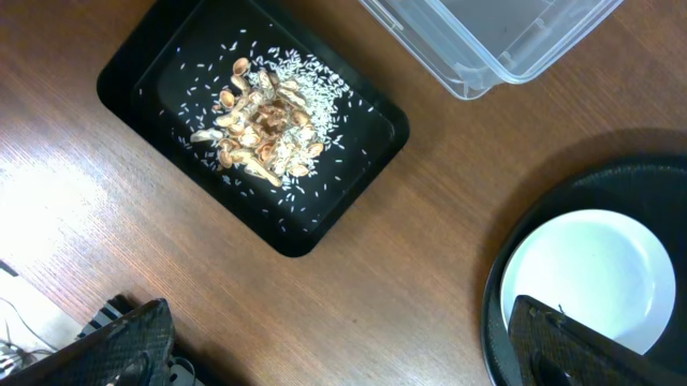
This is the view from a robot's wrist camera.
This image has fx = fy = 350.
From the end effector fingertips to the plate at 590,264 it is 40.2 centimeters.
Measured at the fingertips, my distance to the round tray at 636,187 is 42.8 centimeters.
